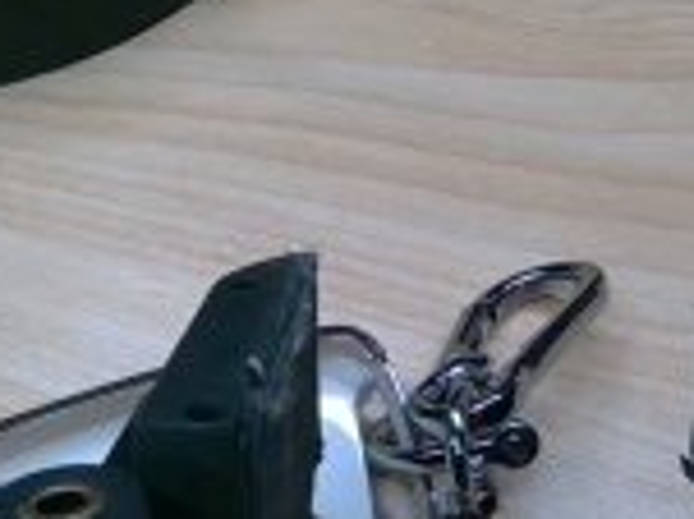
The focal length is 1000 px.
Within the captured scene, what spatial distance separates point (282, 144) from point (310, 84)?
0.060 feet

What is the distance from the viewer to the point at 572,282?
165 millimetres

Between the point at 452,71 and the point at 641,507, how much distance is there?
10.1 cm

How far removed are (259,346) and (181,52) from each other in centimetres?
13.9

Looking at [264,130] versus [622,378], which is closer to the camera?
[622,378]

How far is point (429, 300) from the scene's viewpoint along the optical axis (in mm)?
164

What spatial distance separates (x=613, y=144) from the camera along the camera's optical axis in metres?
0.186

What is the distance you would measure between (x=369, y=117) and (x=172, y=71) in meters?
0.043

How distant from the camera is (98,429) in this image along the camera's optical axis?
0.415 feet

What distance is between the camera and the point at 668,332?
6.14 inches

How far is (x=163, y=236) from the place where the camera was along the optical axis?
177mm

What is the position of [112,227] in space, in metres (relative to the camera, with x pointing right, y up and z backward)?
(-0.040, 0.005, -0.179)

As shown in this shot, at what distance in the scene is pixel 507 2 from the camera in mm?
218

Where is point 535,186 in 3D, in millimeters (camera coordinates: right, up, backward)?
(35, 13, -180)

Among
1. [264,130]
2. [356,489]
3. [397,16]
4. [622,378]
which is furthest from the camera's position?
[397,16]

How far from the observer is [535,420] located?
0.482ft

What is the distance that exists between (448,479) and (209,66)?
0.373 feet

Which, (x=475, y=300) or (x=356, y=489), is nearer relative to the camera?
(x=356, y=489)

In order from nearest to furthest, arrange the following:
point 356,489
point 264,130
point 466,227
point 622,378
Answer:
point 356,489
point 622,378
point 466,227
point 264,130

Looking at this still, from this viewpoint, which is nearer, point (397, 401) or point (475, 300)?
point (397, 401)

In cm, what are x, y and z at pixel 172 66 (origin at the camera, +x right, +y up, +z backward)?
(-3.5, 3.9, -20.9)

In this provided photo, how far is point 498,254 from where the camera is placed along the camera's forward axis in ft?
0.556

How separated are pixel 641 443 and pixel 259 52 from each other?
0.115 m
